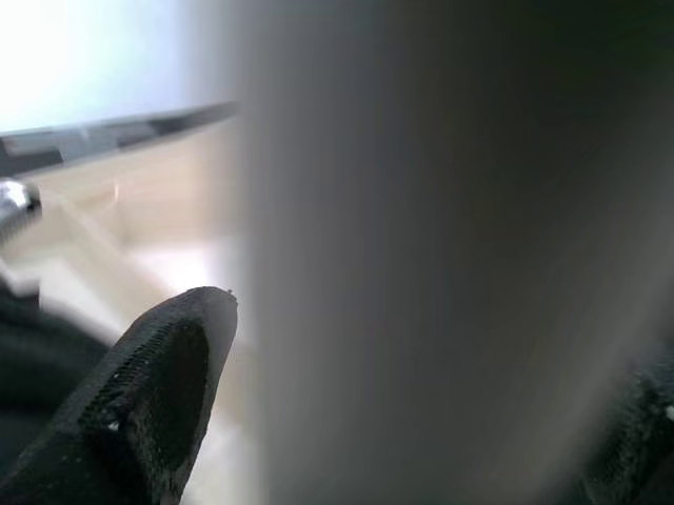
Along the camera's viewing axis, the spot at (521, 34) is 7.4cm out.
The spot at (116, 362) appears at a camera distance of 6.7cm.
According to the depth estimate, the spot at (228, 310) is 9.3cm from the camera.
